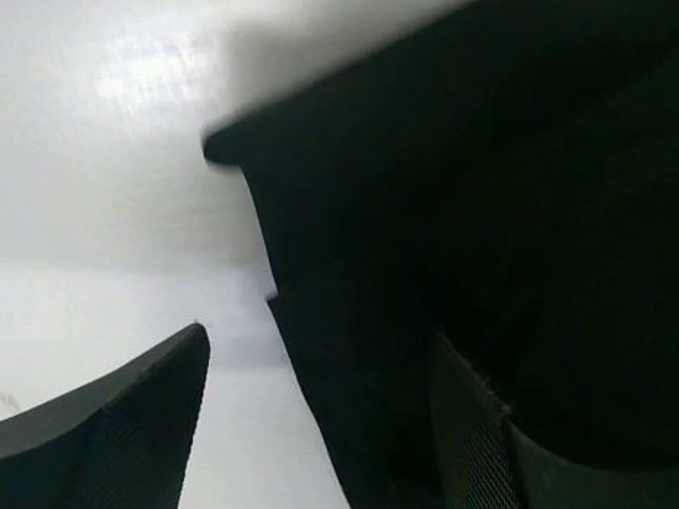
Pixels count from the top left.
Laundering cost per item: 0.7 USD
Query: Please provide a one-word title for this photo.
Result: Darkness
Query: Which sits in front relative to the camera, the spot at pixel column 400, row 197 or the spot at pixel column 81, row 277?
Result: spot at pixel column 400, row 197
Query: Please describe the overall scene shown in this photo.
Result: A large, very dark piece of material covers most of the right side of the view, lying over a pale, slightly glossy surface. Two dark, textured gripper fingers enter from the bottom of the photo. A bright reflection is visible on the pale surface at the upper left.
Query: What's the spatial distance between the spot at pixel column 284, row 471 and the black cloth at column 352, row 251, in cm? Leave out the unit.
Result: 9.3
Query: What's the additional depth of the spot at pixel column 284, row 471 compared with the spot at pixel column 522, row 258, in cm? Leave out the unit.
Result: 4.8
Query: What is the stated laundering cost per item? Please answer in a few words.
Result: 0.7 USD per item
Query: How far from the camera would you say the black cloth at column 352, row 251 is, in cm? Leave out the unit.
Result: 15.3
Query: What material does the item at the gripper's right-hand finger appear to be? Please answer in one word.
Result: Fabric
